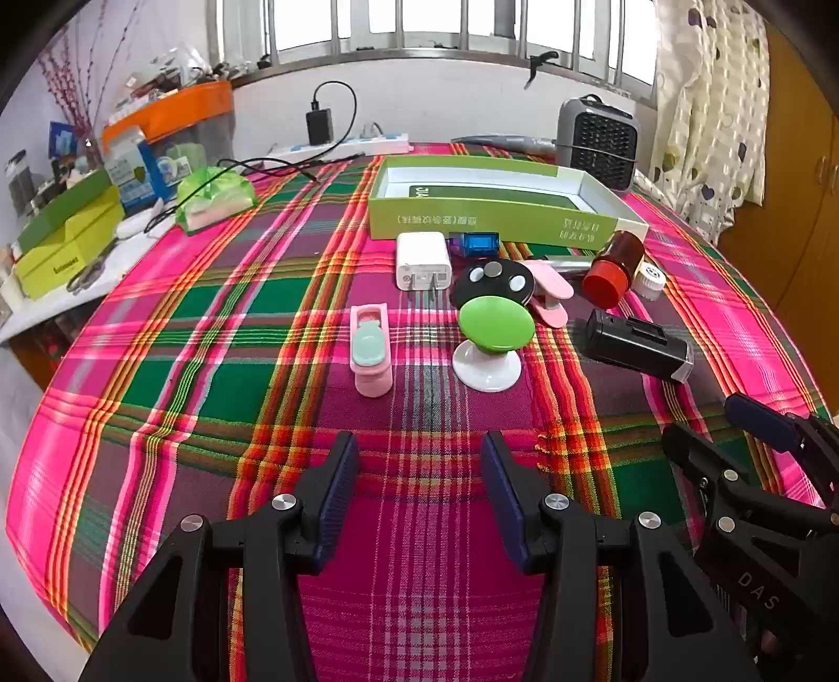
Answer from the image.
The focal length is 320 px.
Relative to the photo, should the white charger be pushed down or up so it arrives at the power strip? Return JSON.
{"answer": "up"}
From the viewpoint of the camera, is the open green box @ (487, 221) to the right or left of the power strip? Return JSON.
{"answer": "right"}
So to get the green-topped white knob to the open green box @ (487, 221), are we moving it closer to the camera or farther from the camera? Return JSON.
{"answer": "farther"}
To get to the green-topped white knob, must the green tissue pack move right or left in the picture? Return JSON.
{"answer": "right"}
